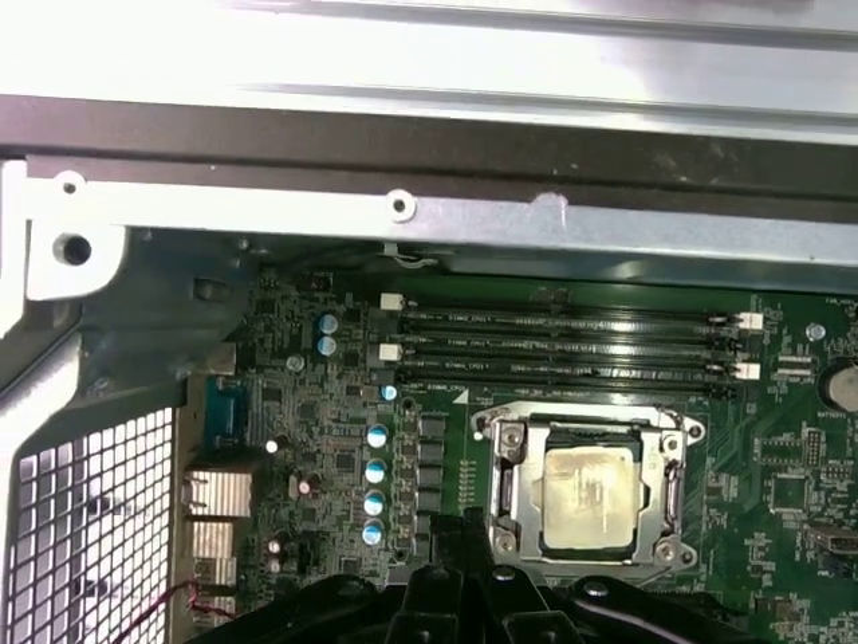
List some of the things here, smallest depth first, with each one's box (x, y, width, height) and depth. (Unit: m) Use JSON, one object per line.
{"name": "silver computer processor", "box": [472, 401, 233, 183], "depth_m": 0.223}
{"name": "green computer motherboard", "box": [206, 268, 652, 376], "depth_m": 0.227}

